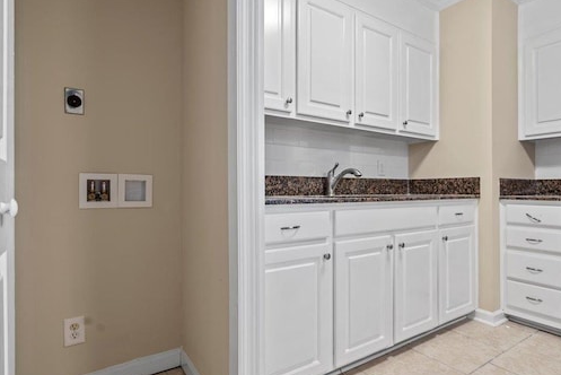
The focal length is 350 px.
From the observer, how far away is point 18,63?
1585mm

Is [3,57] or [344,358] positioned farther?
[344,358]

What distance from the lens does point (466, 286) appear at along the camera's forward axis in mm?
2355

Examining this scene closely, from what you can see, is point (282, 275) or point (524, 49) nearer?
point (282, 275)

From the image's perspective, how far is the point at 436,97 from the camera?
273 centimetres

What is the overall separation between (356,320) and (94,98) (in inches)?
65.8

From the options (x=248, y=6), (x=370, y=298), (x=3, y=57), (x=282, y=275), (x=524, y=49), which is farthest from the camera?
(x=524, y=49)

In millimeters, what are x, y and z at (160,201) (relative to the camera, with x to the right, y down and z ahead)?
(-620, 72, 1916)

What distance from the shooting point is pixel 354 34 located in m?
2.26

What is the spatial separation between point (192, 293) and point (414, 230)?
1.28 metres

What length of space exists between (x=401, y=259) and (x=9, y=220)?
5.67 ft

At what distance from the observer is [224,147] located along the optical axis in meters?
1.38

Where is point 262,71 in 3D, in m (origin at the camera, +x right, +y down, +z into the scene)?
(-0.06, -0.42, 1.27)

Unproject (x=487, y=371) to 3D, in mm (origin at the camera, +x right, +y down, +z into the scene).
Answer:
(1074, 952, 1756)

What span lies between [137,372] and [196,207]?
35.1 inches

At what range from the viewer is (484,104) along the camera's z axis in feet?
7.90

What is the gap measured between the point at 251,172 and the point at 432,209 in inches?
54.7

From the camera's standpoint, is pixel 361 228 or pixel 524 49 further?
pixel 524 49

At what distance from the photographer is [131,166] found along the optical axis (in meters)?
1.85

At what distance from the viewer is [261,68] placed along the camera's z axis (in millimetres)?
1271

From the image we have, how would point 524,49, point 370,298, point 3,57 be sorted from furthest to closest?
point 524,49 > point 370,298 > point 3,57

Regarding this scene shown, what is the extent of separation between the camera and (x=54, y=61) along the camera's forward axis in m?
1.67

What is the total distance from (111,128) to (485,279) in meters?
2.55
